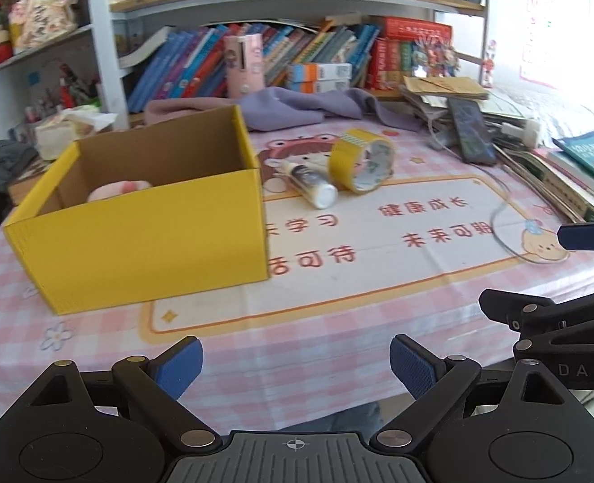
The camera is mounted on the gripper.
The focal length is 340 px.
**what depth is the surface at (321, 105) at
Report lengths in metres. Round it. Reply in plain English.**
The camera is separated from the surface at (321, 105) by 0.68 metres.

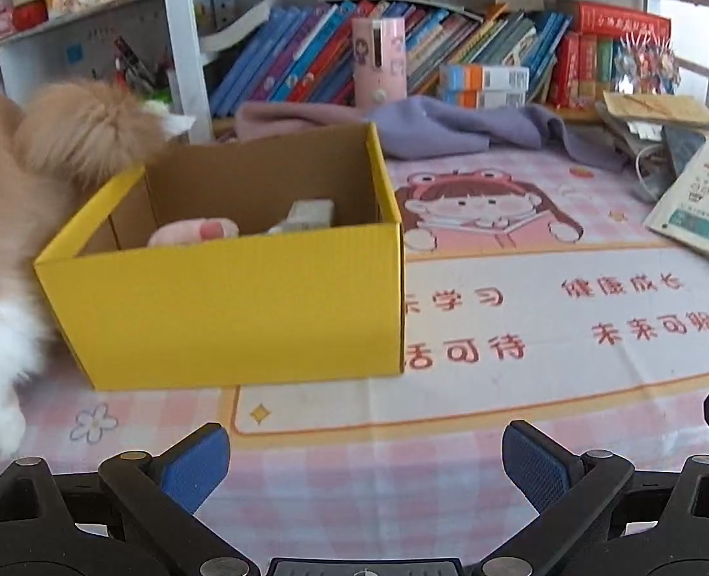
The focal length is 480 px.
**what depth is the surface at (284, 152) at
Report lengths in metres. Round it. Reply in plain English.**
The camera is separated from the surface at (284, 152) by 0.44 metres.

